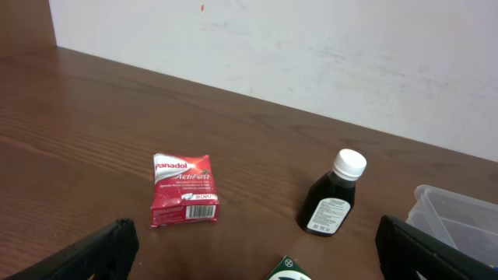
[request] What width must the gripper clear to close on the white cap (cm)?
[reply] 3.0
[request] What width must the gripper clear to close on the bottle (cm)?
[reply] 4.5
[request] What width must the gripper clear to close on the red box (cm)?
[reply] 6.4
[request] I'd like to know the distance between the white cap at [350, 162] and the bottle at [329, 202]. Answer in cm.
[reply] 5.2
